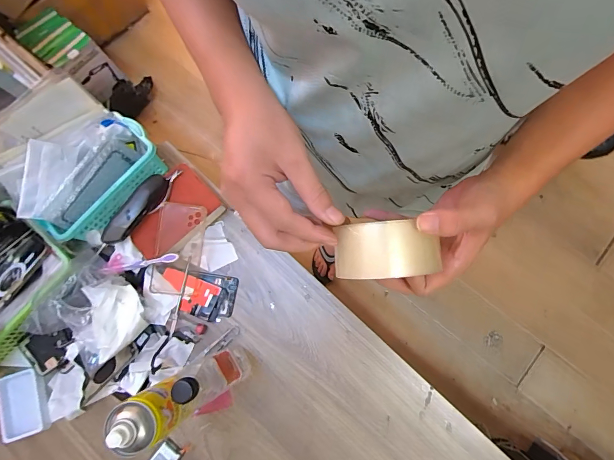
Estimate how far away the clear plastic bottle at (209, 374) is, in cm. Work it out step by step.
Opposite edges: (171, 401), (245, 354)
True span: about 13.1 cm
Span in the image = sqrt((245 - 171)^2 + (401 - 354)^2) = 88 px
Focal length: about 350 px
Distance = focal length * true span / span in the image = 350 * 13.1 / 88 = 52.1 cm
